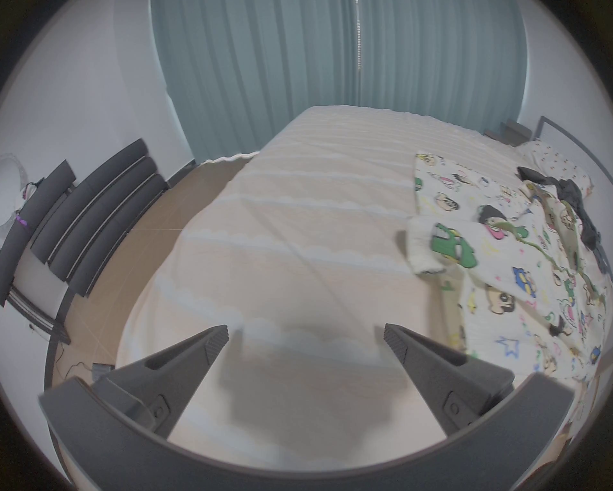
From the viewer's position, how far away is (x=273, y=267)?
0.474 feet

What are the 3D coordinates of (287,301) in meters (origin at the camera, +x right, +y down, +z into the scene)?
(-0.014, 0.043, 0.123)

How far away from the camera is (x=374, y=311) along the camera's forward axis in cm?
11.2

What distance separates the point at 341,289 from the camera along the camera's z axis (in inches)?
4.96

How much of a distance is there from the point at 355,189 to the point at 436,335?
18.8 cm

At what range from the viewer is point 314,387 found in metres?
0.082

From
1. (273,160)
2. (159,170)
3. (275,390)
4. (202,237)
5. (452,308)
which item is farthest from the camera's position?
(159,170)

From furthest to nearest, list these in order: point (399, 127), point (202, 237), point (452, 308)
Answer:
point (399, 127) → point (202, 237) → point (452, 308)

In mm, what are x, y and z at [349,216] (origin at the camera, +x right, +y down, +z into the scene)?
(48, -33, 181)

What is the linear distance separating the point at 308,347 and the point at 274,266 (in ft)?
0.239

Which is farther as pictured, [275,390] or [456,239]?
[456,239]

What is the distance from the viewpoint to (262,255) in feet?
0.505

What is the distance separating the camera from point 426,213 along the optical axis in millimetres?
174

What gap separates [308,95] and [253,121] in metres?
0.534

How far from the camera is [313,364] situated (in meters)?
0.092

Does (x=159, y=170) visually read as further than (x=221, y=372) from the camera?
Yes

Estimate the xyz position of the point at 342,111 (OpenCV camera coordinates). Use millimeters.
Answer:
(180, -667, 686)

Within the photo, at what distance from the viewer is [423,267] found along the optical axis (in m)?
0.127

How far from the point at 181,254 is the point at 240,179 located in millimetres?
168

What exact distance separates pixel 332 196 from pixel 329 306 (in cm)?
14.1

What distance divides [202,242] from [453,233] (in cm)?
25.9

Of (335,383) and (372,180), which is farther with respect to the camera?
(372,180)

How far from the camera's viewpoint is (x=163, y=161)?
3.779ft
